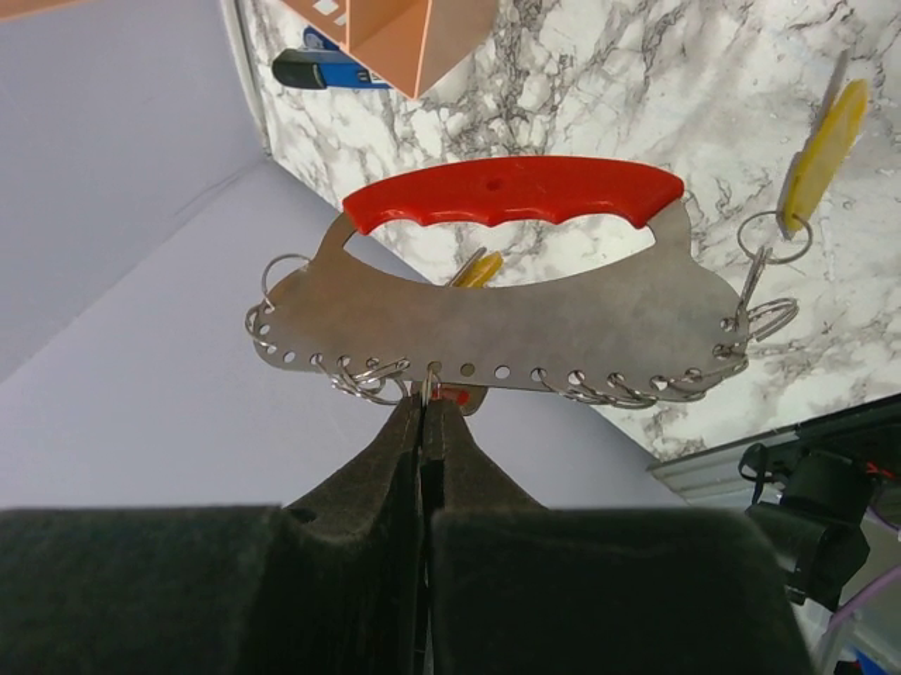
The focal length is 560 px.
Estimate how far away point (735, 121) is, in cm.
34.9
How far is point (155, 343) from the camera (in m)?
0.74
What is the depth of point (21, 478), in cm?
65.9
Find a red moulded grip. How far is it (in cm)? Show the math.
Position in the image: (499, 190)
Endpoints: (512, 158), (514, 218)
Apparent size = √((514 − 512)² + (218 − 158)²) = 60 px
True size ≈ 1.9 cm
Distance = focal length × true size ÷ apparent size = 560 × 1.9 ÷ 60 = 17.7 cm
